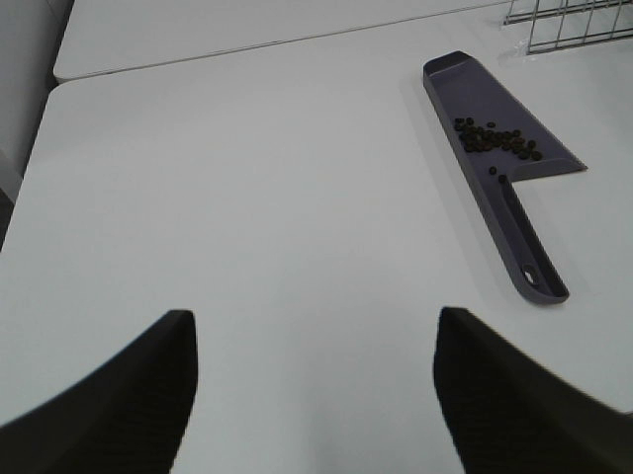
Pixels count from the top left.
The grey-purple dustpan at (496,149) — depth?
Answer: Approximately 50.7 cm
Which of point (141,303) and point (375,105) is at the greater distance from the camera?
Answer: Point (375,105)
which of point (611,379) and point (215,167) does the camera see from farther away
Answer: Point (215,167)
